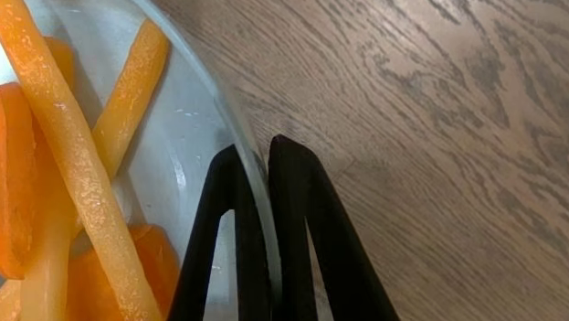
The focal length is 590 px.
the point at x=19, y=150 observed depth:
0.111 metres.
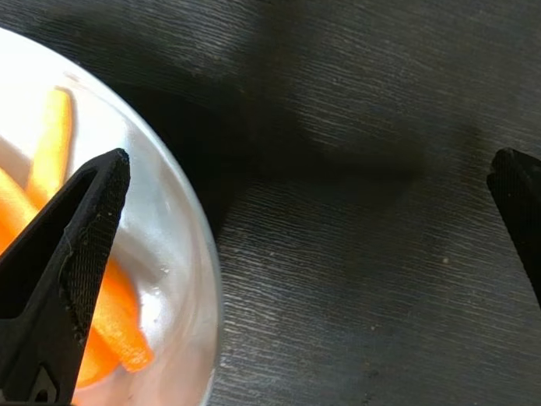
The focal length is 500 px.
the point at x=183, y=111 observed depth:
0.138 metres.
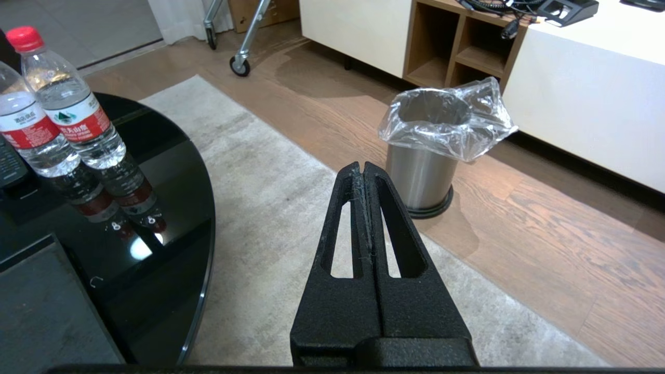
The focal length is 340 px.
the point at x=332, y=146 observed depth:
1.253 metres.
